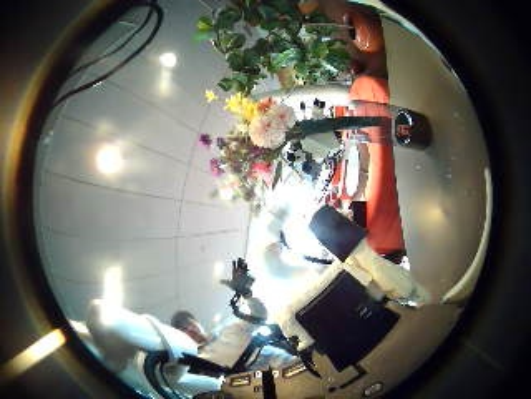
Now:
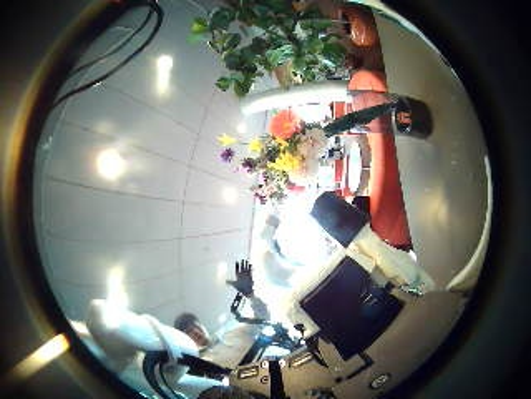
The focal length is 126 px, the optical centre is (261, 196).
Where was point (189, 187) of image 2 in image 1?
[189, 186]
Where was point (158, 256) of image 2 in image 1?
[156, 255]
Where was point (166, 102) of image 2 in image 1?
[167, 101]
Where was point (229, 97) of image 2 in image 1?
[231, 97]
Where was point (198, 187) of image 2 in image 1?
[197, 186]
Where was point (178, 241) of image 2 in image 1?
[176, 240]
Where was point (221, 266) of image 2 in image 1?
[218, 266]
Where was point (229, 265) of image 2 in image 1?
[226, 264]
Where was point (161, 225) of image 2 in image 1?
[160, 223]
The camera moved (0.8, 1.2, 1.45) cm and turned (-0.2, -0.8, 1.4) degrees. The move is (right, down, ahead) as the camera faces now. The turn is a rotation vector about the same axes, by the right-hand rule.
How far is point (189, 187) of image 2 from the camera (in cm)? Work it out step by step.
Same point in image 1: (189, 186)
Lens distortion: too large to triangulate
Depth ≈ 185.7 cm
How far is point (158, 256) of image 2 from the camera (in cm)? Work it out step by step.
Same point in image 1: (156, 255)
Lens distortion: too large to triangulate
Depth ≈ 133.8 cm
